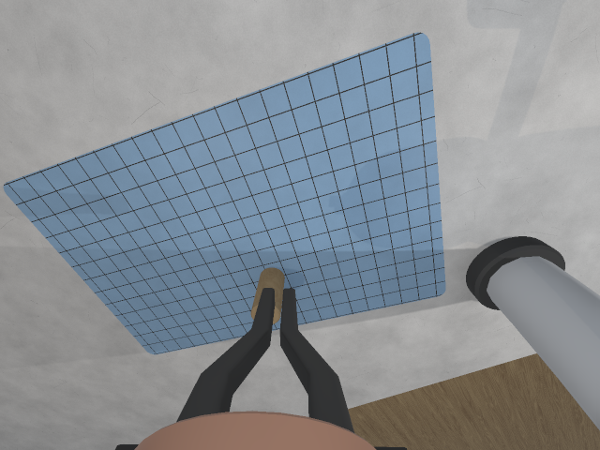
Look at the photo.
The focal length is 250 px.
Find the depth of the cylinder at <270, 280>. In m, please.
The depth is 0.270m.
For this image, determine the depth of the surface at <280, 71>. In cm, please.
About 20.3cm.
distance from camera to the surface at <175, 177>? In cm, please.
24.5cm from the camera.
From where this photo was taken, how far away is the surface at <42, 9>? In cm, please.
Its depth is about 18.7cm.
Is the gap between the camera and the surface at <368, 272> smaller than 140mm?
no
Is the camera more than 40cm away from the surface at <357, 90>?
no
